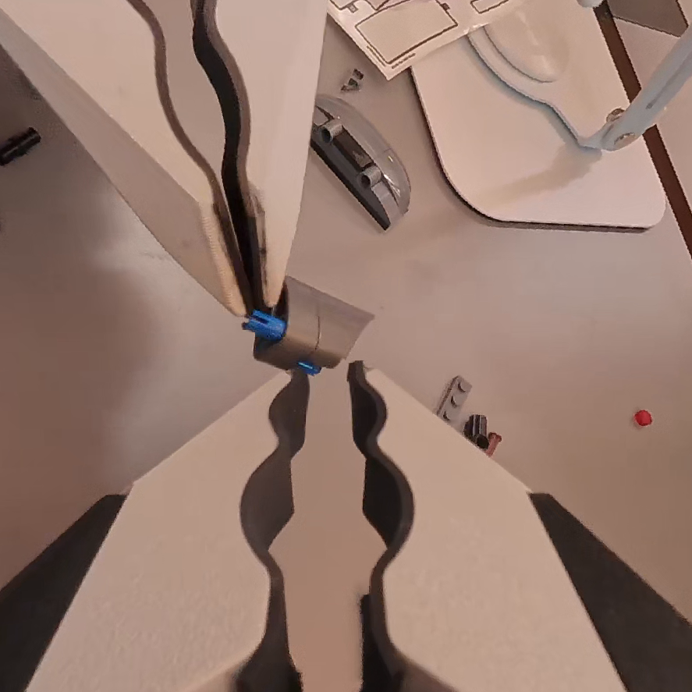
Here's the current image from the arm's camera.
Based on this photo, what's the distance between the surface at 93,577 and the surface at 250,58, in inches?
~4 inches
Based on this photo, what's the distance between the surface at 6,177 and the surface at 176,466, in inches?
~6 inches
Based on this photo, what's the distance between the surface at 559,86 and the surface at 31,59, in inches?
~13 inches
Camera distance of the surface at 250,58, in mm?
~118 millimeters
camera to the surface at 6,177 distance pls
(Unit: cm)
~21 centimeters
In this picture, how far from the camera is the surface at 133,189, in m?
~0.12 meters
